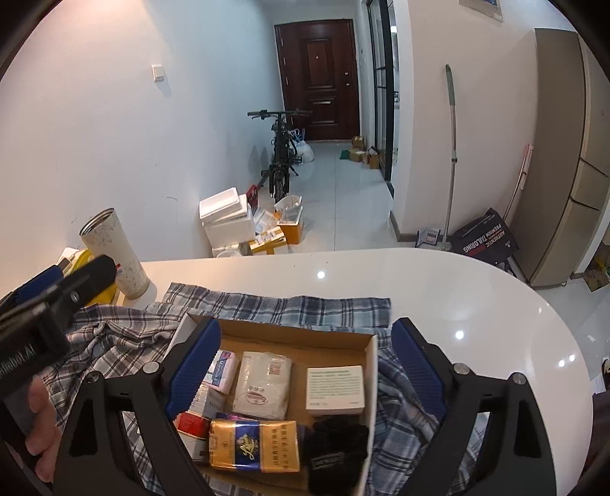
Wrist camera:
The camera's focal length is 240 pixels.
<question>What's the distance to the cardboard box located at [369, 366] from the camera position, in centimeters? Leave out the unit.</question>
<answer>21.9</answer>
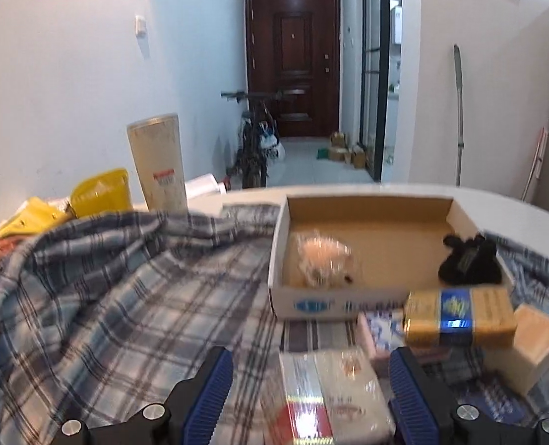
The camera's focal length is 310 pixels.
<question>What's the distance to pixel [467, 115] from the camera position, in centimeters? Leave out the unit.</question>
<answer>132.5</answer>
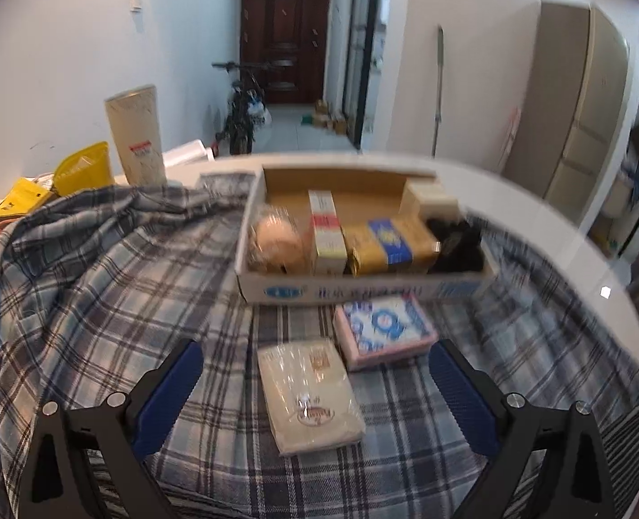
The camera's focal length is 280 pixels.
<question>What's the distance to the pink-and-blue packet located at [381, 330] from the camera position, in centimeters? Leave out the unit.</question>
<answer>19.8</answer>
